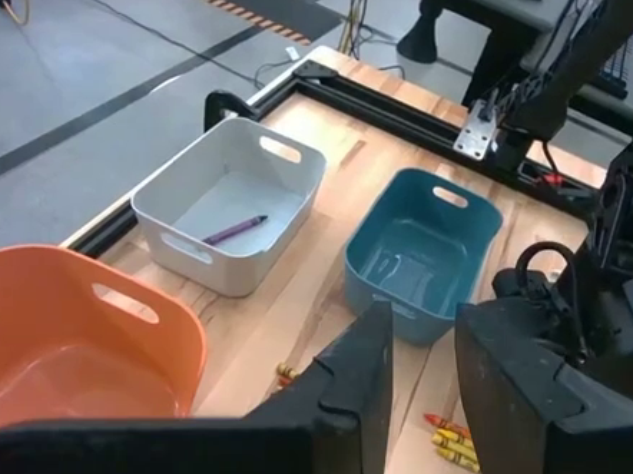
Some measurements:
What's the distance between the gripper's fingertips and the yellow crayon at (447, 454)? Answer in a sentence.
Measured at the fingertips, my distance to the yellow crayon at (447, 454) is 37.5 cm.
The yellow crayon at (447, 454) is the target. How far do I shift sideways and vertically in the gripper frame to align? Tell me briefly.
Shift 4.9 cm to the right and 28.1 cm down.
